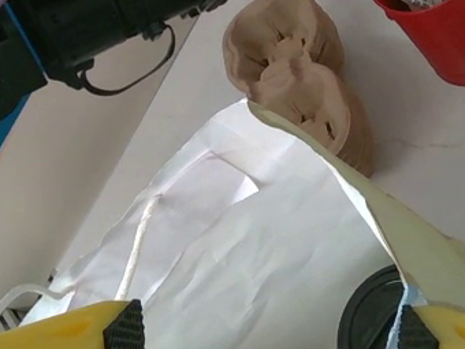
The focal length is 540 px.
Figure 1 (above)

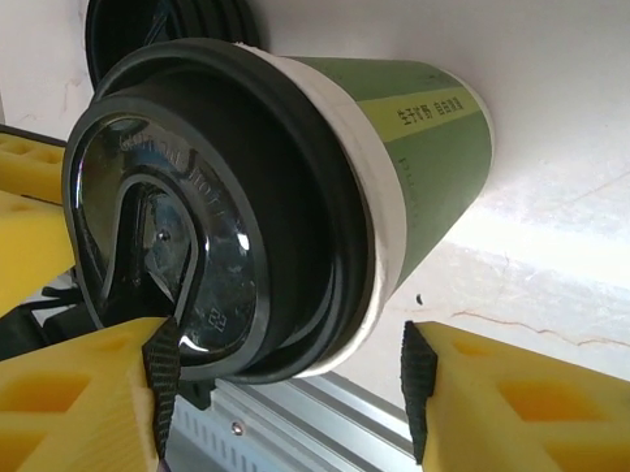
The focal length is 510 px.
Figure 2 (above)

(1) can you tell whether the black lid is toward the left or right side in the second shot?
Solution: left
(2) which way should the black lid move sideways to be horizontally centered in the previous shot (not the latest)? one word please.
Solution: left
